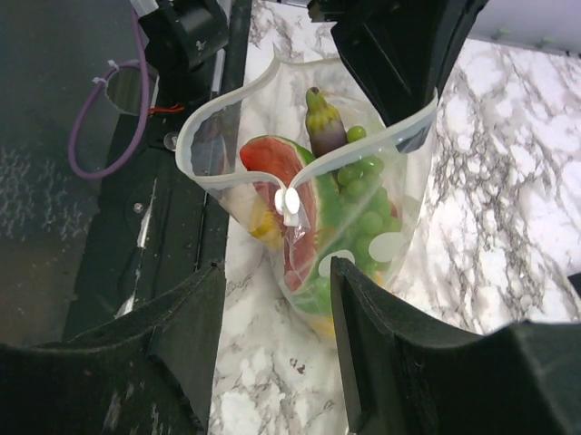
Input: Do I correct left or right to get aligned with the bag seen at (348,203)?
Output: right
